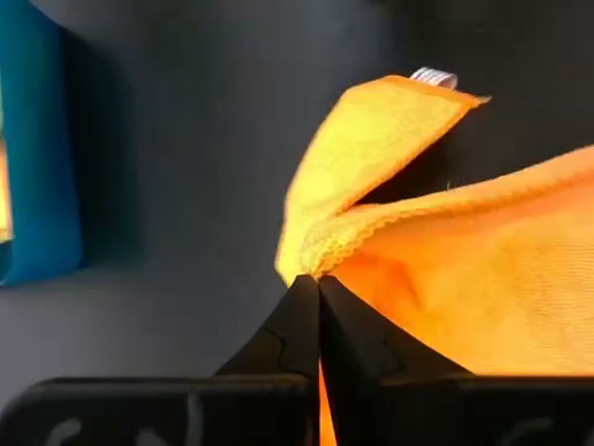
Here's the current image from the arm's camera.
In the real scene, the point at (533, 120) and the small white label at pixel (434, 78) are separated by 6cm, point to point.
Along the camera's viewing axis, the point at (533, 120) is 23cm out.
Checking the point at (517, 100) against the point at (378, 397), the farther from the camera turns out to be the point at (517, 100).
